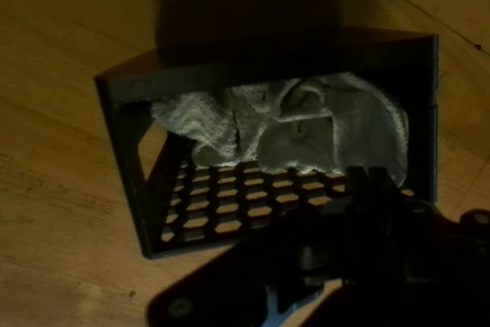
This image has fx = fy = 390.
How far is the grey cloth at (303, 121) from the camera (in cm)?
18.9
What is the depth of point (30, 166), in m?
0.273
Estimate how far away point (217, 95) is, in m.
0.200
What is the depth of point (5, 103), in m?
0.257
